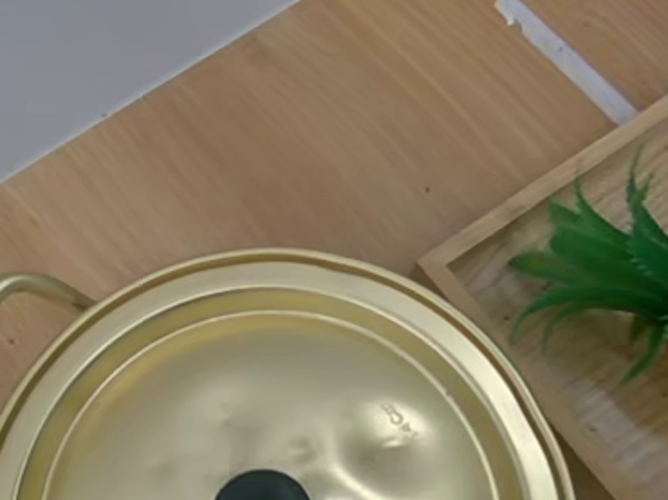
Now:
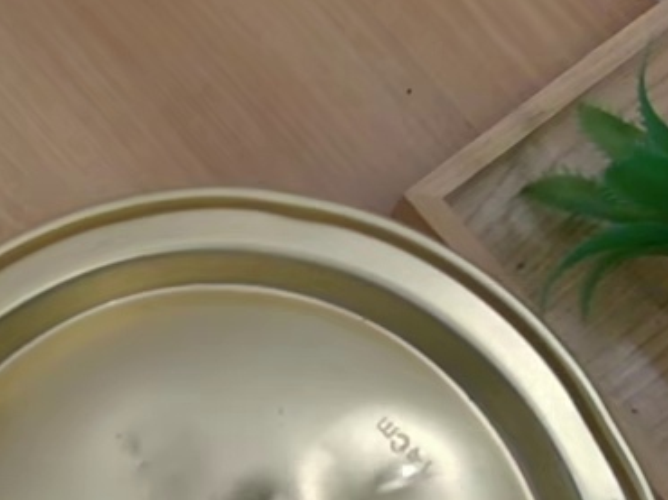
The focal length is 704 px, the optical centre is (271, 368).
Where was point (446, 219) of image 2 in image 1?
[447, 280]
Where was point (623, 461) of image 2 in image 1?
[550, 436]
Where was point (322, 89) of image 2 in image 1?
[361, 187]
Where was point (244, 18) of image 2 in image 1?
[306, 136]
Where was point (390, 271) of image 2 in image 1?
[394, 305]
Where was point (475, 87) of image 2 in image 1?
[477, 187]
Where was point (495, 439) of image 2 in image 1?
[462, 420]
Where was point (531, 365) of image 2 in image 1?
[488, 370]
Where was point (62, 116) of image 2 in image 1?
[170, 202]
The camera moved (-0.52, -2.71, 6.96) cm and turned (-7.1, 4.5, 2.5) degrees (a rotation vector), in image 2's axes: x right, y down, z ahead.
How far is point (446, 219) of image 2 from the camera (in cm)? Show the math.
In image 1: (447, 280)
Lens distortion: small
Without the rotation = (447, 280) rotated by (7.1, -4.5, -2.5) degrees = (387, 185)
Shift in x = 387 - 446 = -59 px
Pixels from centre = 387 - 271 = 116 px
Depth = (focal length * move right - pixels from centre * move ahead) / shift = (704 * (-0.52) - 116 * 6.96) / (-59) = (-366.08 - 807.36) / (-59) = -1173.44 / (-59) = 19.9 cm
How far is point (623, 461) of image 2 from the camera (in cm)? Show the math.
In image 1: (550, 436)
Lens distortion: small
Without the rotation = (550, 436) rotated by (7.1, -4.5, -2.5) degrees = (488, 337)
Shift in x = 488 - 623 = -135 px
Pixels from centre = 488 - 271 = 217 px
Depth = (focal length * move right - pixels from centre * move ahead) / shift = (704 * (-0.52) - 217 * 6.96) / (-135) = (-366.08 - 1510.32) / (-135) = -1876.4 / (-135) = 13.9 cm
